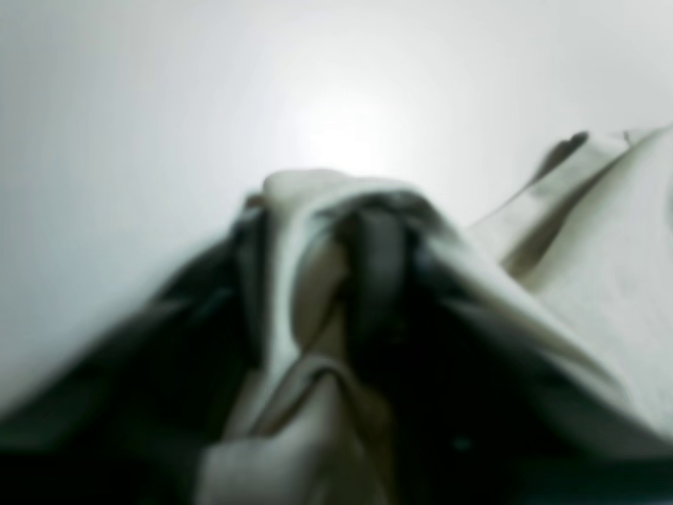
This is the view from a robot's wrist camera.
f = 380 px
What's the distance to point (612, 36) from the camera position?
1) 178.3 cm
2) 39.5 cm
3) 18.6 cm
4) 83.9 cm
3
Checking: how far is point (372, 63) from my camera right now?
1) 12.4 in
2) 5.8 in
2
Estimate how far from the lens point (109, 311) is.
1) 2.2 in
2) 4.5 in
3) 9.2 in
2
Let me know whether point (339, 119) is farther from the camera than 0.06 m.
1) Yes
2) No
1
